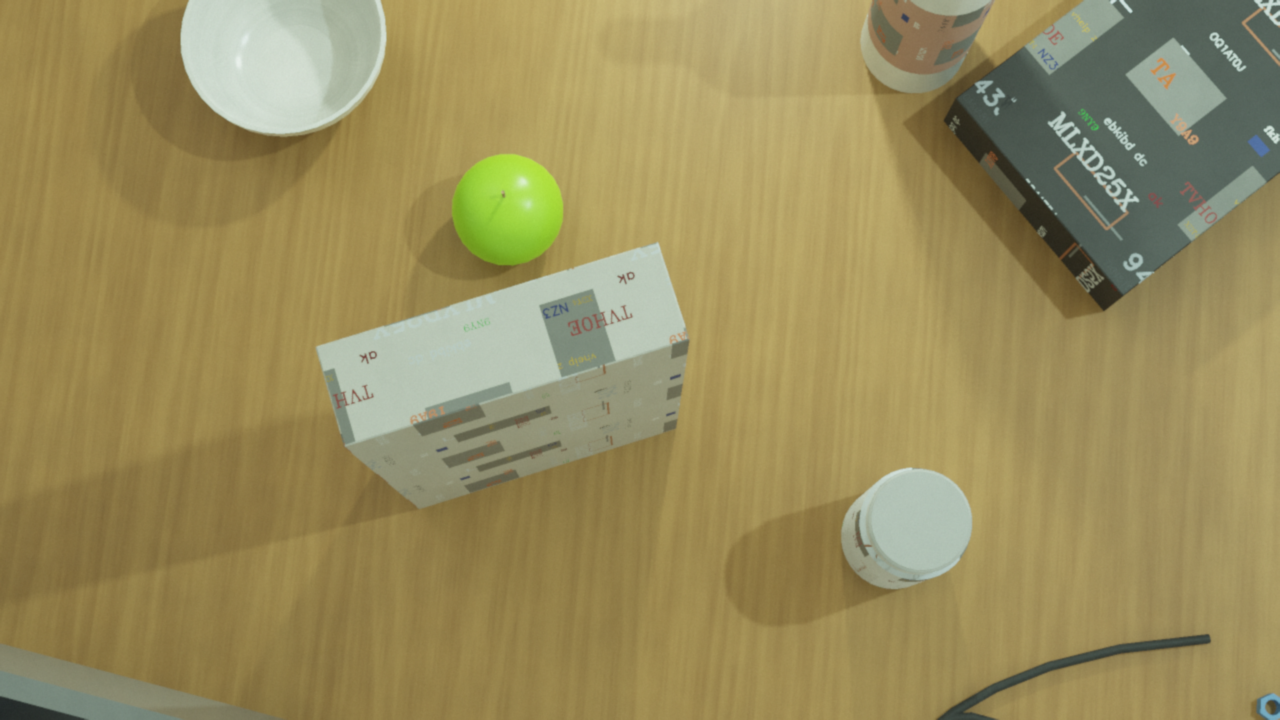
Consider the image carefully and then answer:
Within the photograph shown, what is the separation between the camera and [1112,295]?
1.22 m

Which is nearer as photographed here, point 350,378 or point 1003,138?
point 350,378

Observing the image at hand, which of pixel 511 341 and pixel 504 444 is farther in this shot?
pixel 504 444

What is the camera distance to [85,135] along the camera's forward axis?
127.1 centimetres

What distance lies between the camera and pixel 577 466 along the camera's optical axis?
1229 millimetres

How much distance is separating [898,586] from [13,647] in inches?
23.44

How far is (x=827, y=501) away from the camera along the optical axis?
1.23m

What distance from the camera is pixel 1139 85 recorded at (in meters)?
1.23

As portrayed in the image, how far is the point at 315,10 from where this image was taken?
50.45 inches

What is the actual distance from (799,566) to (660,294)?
356mm

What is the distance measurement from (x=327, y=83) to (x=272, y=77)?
0.04 meters

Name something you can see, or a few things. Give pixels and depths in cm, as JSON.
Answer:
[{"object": "nut", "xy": [1262, 706], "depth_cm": 119.2}, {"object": "jar", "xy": [907, 528], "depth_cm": 109.4}]

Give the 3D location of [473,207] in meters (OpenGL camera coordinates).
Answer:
(-0.112, 0.102, -1.195)

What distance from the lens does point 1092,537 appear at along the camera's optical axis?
122.1 cm

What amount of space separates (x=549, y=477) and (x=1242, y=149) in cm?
52.5

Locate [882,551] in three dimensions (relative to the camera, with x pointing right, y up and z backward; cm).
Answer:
(14.9, -11.7, -109.1)

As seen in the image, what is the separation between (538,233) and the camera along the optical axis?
120.1cm

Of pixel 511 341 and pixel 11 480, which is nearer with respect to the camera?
pixel 511 341
